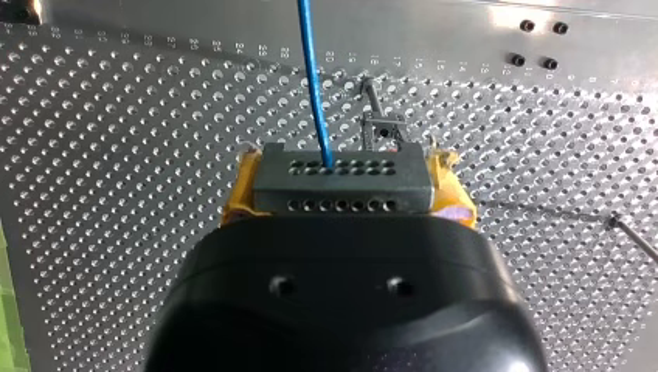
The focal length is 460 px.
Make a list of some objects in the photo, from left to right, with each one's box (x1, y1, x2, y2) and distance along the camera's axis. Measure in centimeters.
1. black metal rod: [363, 78, 382, 113]; 42.6 cm
2. small black cylinder: [509, 54, 526, 67]; 41.3 cm
3. small black cylinder: [552, 22, 568, 34]; 40.1 cm
4. black metal rod: [611, 217, 658, 264]; 49.3 cm

